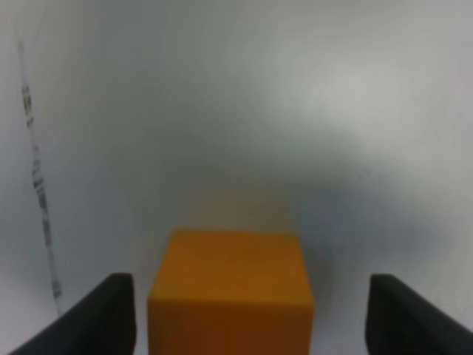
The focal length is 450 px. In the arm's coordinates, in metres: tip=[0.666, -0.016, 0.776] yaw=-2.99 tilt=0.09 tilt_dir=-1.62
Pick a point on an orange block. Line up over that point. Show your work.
Orange block: pixel (230, 292)
Spot straight below the gripper: (252, 289)
Gap right in the image ≈ -0.006 m
Gap up in the image ≈ 0.011 m
Image right, in the arm's axes = (cos(yaw), sin(yaw)) = (cos(-2.99), sin(-2.99)) = (-0.989, -0.151)
Image up, in the arm's axes = (-sin(yaw), cos(yaw)) = (0.151, -0.989)
Move = gap right * image right + gap up * image up = -0.006 * (-0.989, -0.151) + 0.011 * (0.151, -0.989) = (0.008, -0.010) m
Target = tip + move = (0.666, -0.016) + (0.008, -0.010) = (0.674, -0.026) m
Length of the move = sqrt(0.008^2 + (-0.010)^2) = 0.013 m
Lined up before the move (within 0.02 m)? 0.013 < 0.02, so yes
